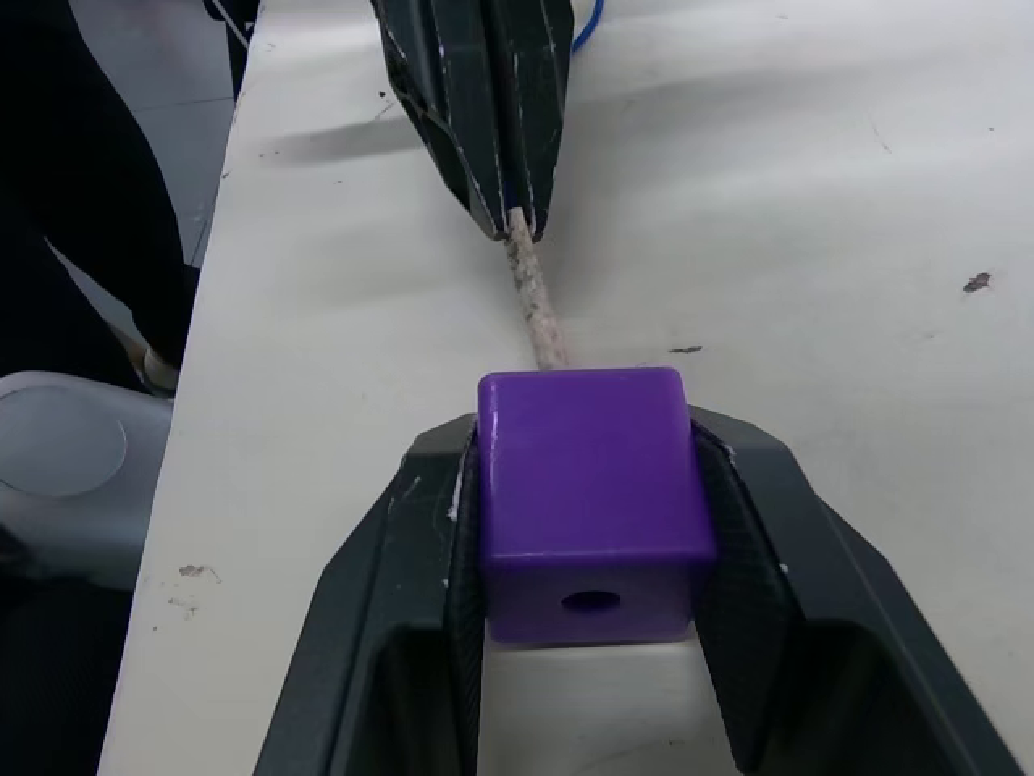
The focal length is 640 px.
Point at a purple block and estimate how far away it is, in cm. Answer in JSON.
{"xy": [598, 540], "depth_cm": 7.3}
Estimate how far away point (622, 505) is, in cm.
7.6
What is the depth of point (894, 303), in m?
0.124
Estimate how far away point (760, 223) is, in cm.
14.1
